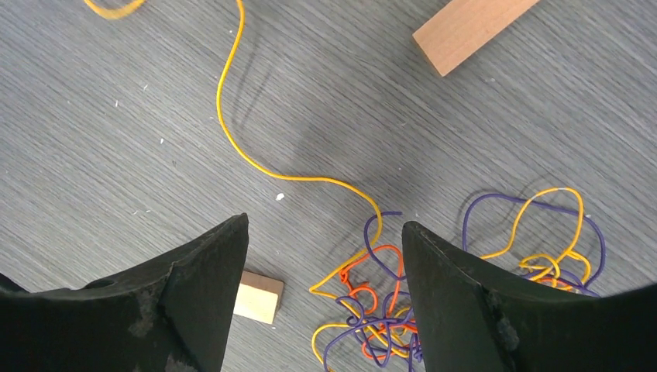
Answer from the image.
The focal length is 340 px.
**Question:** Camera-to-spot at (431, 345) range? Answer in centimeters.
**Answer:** 10.6 cm

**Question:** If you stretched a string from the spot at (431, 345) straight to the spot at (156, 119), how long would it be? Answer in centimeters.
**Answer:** 19.0 cm

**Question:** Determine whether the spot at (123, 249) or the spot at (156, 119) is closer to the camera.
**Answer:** the spot at (156, 119)

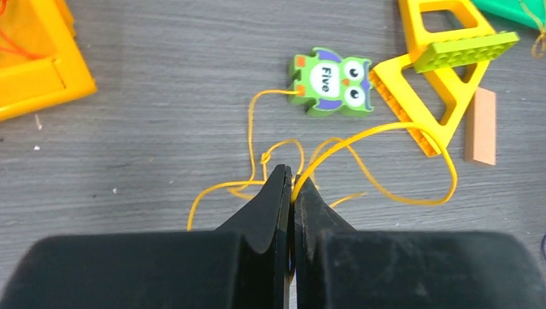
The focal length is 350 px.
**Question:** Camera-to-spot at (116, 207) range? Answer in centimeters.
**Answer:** 24.4 cm

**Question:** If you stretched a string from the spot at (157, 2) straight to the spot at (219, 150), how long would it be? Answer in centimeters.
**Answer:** 12.7 cm

